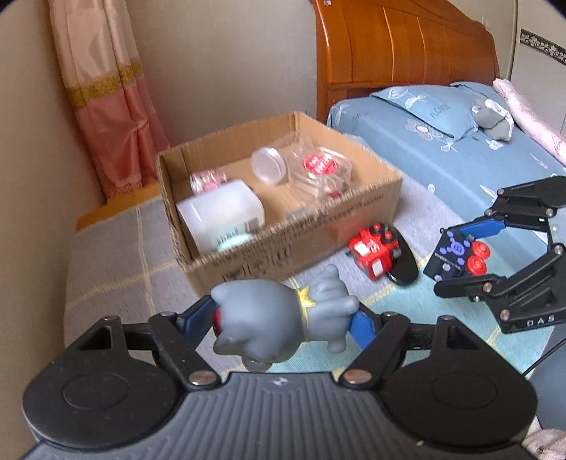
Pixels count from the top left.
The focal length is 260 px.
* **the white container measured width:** 0.083 m
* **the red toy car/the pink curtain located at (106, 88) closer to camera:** the red toy car
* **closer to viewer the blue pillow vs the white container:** the white container
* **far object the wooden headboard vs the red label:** the wooden headboard
